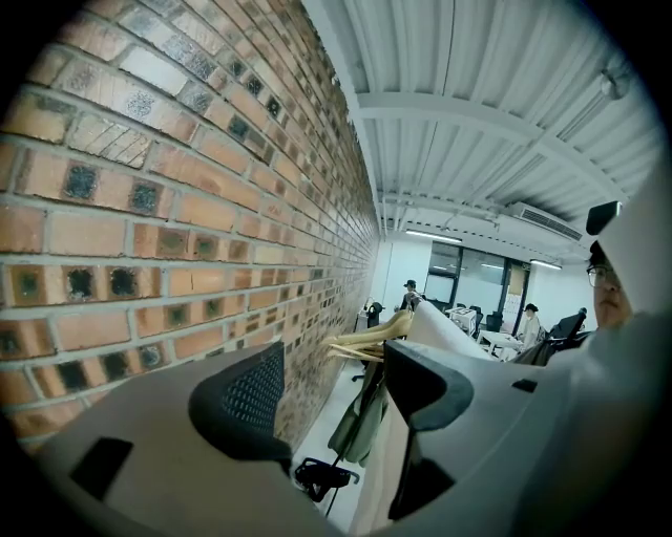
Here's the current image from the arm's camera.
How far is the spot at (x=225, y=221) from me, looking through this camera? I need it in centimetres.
26.7 cm
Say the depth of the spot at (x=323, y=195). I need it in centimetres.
63.2 cm
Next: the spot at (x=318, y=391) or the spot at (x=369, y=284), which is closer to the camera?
the spot at (x=318, y=391)
